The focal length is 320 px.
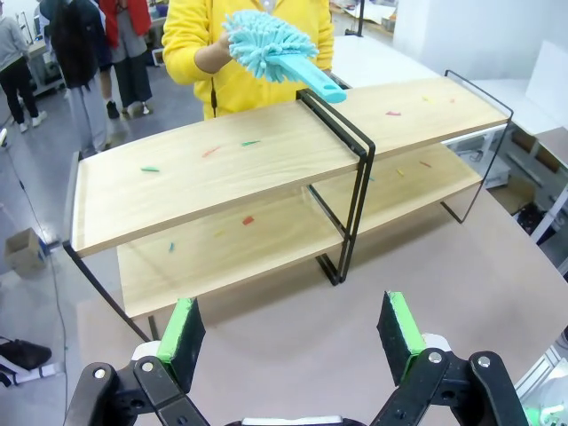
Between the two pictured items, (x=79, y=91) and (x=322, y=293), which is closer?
(x=322, y=293)

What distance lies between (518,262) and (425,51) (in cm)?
146.4

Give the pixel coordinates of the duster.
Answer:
(267, 49)

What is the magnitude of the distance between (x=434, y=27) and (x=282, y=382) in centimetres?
194.1

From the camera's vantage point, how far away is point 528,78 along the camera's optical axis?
2048 millimetres

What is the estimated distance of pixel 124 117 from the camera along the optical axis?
2795 mm

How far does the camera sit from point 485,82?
5.421 feet

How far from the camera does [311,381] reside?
0.549m

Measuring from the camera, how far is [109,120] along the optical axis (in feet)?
9.133

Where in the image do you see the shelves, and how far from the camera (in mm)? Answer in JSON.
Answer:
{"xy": [223, 169], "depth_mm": 420}

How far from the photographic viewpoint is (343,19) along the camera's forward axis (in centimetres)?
242.5

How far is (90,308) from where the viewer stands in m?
0.634

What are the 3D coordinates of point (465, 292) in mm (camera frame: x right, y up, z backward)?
(422, -175, -661)

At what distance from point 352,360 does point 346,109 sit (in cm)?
46.5

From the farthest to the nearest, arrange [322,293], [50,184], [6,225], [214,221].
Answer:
1. [50,184]
2. [6,225]
3. [322,293]
4. [214,221]

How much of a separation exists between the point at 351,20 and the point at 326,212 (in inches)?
93.86

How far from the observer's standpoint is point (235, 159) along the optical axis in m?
0.435

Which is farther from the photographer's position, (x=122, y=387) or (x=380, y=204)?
(x=380, y=204)

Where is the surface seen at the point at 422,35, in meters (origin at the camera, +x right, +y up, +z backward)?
(0.807, 1.080, -1.572)
